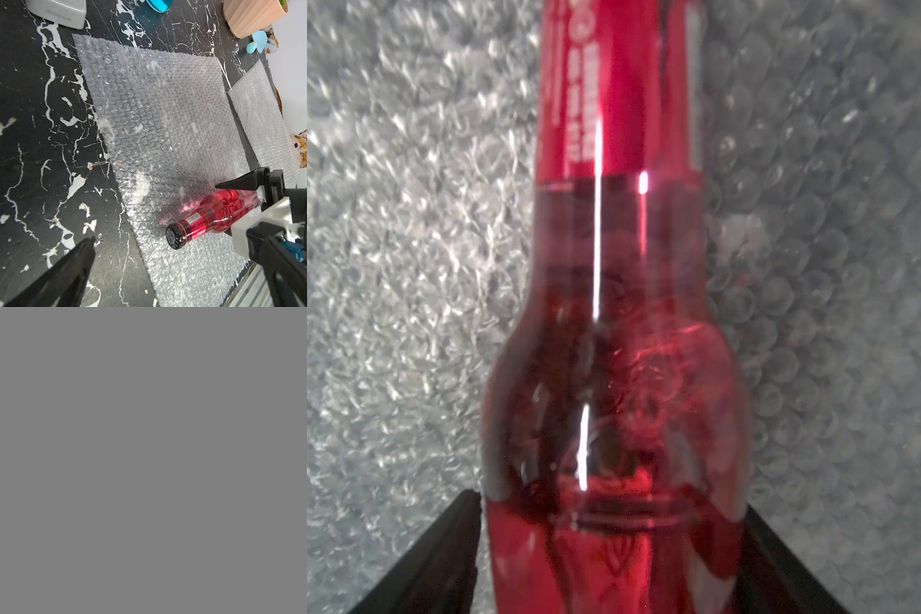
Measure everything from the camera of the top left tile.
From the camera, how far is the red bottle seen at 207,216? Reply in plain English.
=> Roughly 216 millimeters from the viewpoint.
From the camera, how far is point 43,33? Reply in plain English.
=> Roughly 195 millimeters from the viewpoint.
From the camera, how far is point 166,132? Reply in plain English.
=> Roughly 264 millimeters from the viewpoint.
